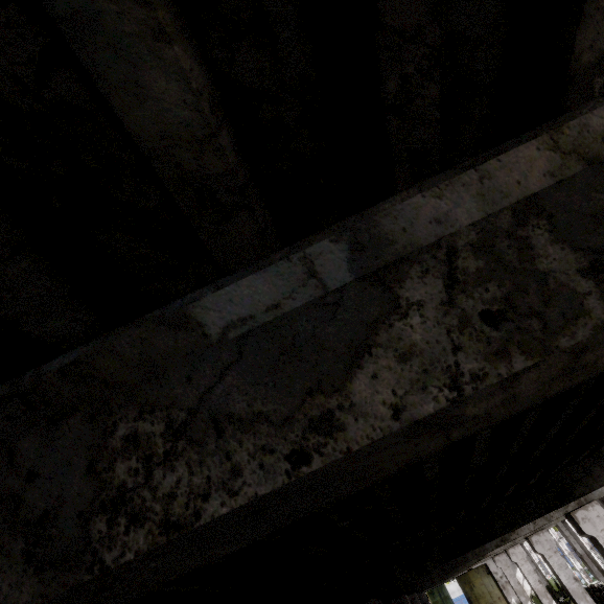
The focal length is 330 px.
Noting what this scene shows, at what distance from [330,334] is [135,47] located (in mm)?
622

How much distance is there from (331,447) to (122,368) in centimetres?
48

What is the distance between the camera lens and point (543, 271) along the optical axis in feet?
2.22

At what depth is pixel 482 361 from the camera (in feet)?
2.08

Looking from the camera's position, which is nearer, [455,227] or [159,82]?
[159,82]

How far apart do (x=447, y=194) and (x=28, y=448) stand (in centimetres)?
106

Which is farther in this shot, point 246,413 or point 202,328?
point 202,328

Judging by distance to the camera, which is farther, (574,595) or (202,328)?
(574,595)

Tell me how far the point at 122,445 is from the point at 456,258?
0.81 meters

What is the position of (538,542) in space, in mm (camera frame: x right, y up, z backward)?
(9697, -9872, -13120)

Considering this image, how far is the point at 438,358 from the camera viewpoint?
650 millimetres

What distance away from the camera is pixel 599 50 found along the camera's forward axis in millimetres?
873

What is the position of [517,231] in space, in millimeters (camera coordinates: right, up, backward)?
(464, 150, -716)

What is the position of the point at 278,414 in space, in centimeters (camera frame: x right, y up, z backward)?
(-5, -23, -66)

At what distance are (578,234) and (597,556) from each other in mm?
24349

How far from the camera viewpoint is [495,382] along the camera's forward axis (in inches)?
24.5

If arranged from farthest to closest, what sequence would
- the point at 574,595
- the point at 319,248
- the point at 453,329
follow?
the point at 574,595 → the point at 319,248 → the point at 453,329

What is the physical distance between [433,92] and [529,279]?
19.4 inches

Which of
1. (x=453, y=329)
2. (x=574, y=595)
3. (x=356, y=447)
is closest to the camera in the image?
(x=356, y=447)

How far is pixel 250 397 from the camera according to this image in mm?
683

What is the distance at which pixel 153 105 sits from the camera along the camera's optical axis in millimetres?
656

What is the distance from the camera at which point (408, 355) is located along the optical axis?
661 millimetres

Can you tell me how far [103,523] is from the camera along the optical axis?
2.11 feet
